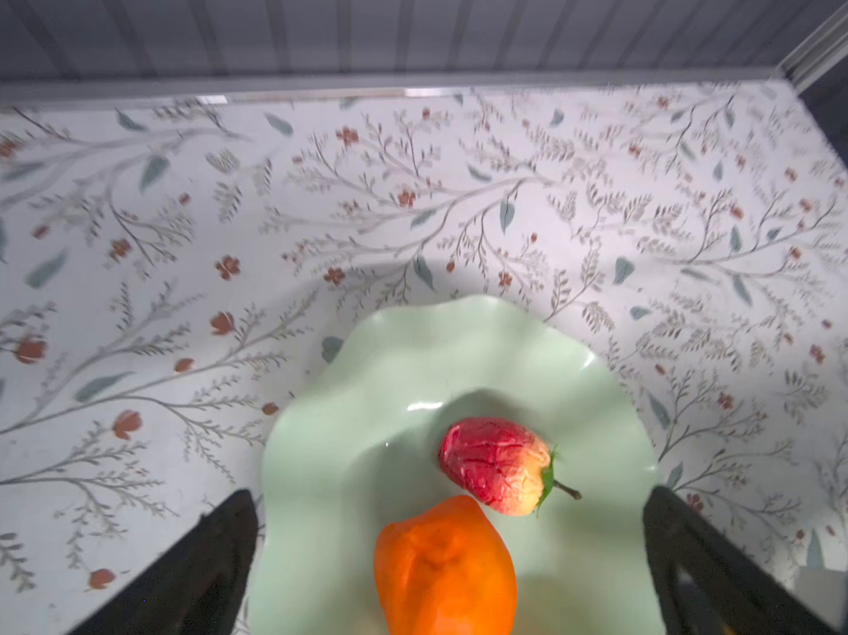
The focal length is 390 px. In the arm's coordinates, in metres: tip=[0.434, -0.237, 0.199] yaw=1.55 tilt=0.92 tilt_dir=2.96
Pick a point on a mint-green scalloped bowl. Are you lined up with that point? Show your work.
Mint-green scalloped bowl: pixel (427, 365)
Where the gripper would land, going straight down: (389, 495)
Gap right in the picture ≈ 0.017 m
Gap up in the picture ≈ 0.072 m
Picture right, in the arm's axes = (cos(yaw), sin(yaw)) = (cos(1.55), sin(1.55)) = (0.021, 1.000)
Picture up, in the arm's axes = (-sin(yaw), cos(yaw)) = (-1.000, 0.021)
Move = gap right × picture right + gap up × picture up = 0.017 × (0.021, 1.000) + 0.072 × (-1.000, 0.021) = (-0.072, 0.019) m
Goal = tip + move = (0.434, -0.237) + (-0.072, 0.019) = (0.362, -0.218) m
Distance to move = √((-0.072)² + 0.019²) = 0.074 m
Lined up (within 0.02 m)? 0.074 ≥ 0.02, so no
